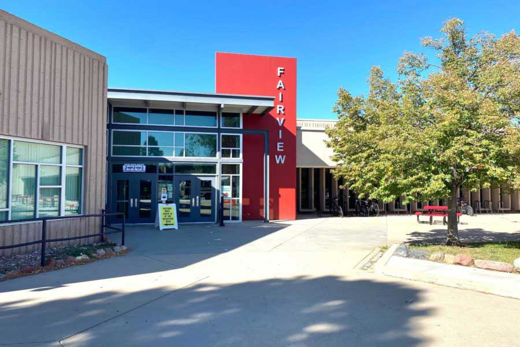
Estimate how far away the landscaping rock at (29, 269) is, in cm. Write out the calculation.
Edge pixels: (19, 271), (39, 268)
Real size ≈ 40.4 cm
Apparent size = √((39 - 19)² + (271 - 268)²) = 20 px
Focal length ≈ 360 px
Distance = focal length · real size / apparent size = 360 · 40.4 / 20 = 727.2 cm
